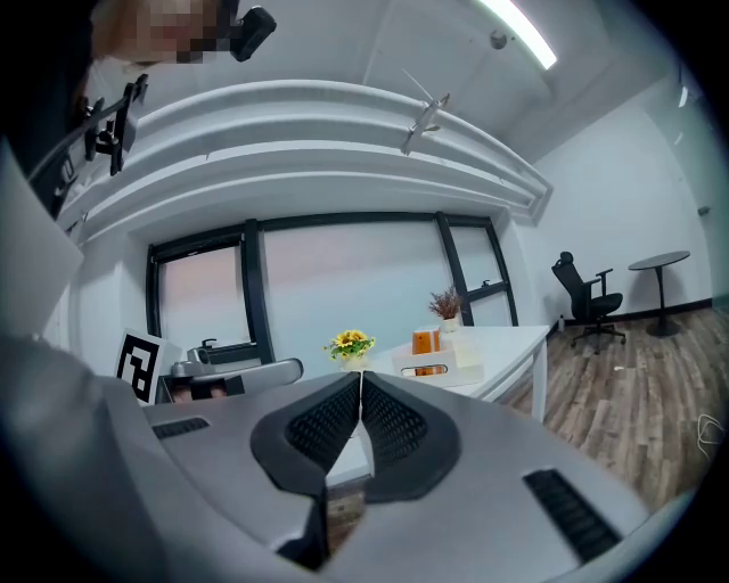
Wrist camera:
Input: Give the range difference of the surface at <435, 191> relative to the holder @ <445, 367>. Report lengths in m.
Output: Approximately 0.88 meters
Input: Length of the straight line joining the surface at <435, 191> and the holder @ <445, 367>? Report lengths in m.
Output: Approximately 1.42 meters
Input: I need to know if the surface at <357, 323> is closer than 0.66 meters to the camera. Yes or no?
Output: No
Input: I'd like the distance from the camera to the surface at <299, 218>. Report lengths in m.
Output: Approximately 1.25 meters
Input: What is the distance between the camera and the surface at <344, 260>? Report lengths in m.
Output: Approximately 1.33 meters
Input: So how far away from us is the surface at <347, 210> in this picture? Report lengths in m.
Output: Approximately 1.34 meters
Input: Tell me how far it is between the surface at <347, 210> and the surface at <357, 323>. Report lengths in m.
Output: Approximately 0.92 meters
Input: what depth is the surface at <321, 282> at
Report lengths in m.
Output: Approximately 1.25 meters
